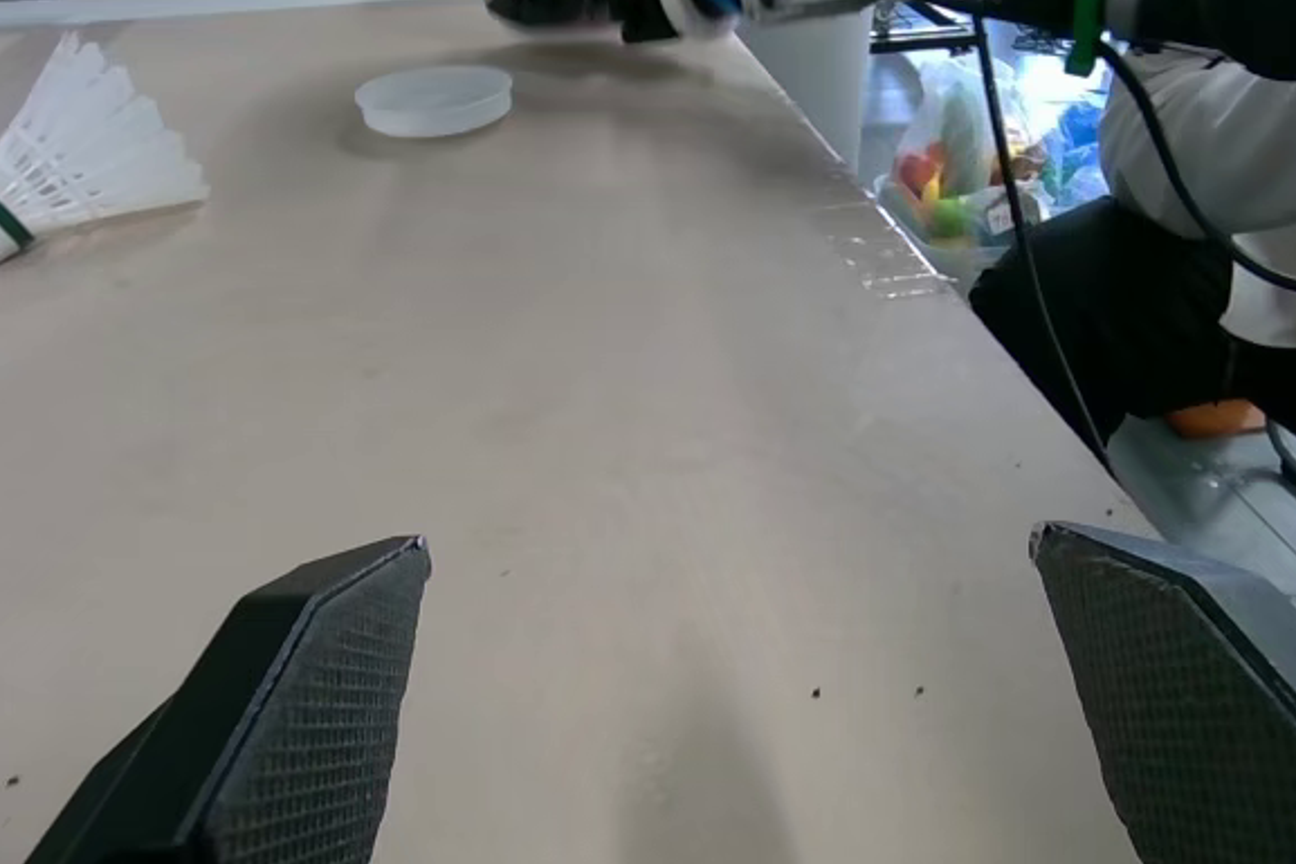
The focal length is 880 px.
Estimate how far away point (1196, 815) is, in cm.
7.2
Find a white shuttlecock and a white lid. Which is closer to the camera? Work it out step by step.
White shuttlecock: pixel (86, 155), depth: about 30.8 cm
White lid: pixel (421, 104), depth: about 40.0 cm
Compare the depths: 30.8 < 40.0
Answer: white shuttlecock
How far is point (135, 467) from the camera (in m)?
0.218
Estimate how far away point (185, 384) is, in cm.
24.7
